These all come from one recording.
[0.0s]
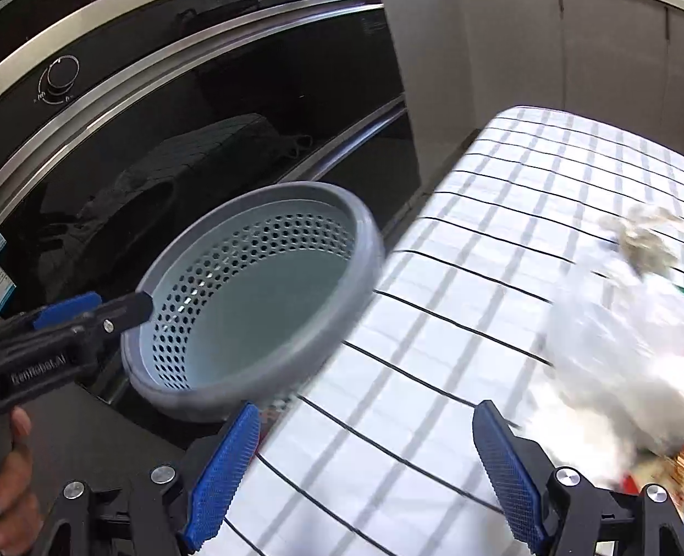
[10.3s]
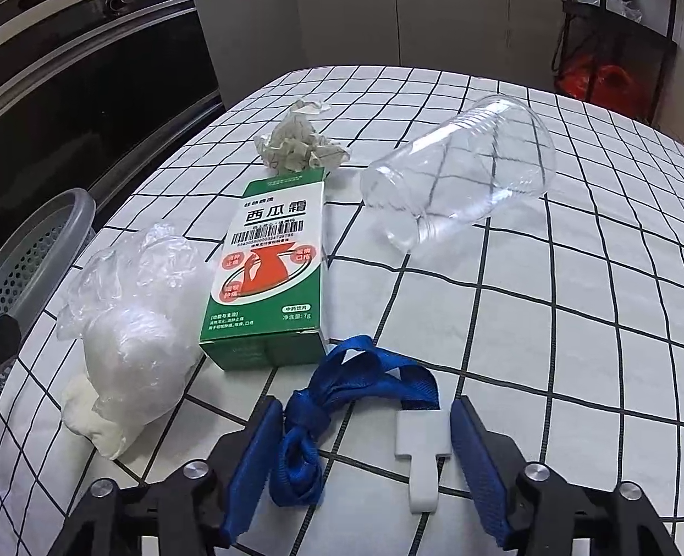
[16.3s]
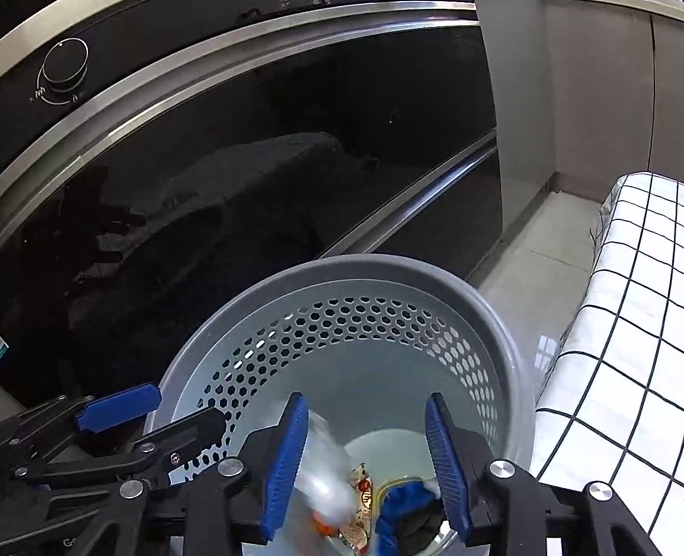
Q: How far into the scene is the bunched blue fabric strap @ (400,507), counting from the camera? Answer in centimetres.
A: 28.9
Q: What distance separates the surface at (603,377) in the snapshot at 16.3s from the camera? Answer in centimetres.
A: 15.2
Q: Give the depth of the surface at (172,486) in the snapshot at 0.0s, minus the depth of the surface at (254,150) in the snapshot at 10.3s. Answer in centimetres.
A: -23.0
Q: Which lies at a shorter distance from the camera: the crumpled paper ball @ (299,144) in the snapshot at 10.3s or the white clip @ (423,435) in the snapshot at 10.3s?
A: white clip
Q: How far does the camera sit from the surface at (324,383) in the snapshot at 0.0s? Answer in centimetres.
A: 20.5
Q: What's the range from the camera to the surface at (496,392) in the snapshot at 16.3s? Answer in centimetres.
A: 17.5
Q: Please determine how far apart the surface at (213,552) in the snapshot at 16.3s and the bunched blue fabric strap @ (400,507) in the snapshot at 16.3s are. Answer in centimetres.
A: 31.9
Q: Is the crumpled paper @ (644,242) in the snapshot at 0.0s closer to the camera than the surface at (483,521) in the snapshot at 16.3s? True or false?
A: false
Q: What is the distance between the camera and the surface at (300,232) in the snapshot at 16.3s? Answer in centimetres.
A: 40.1
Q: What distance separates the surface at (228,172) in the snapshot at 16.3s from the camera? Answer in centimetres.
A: 31.6
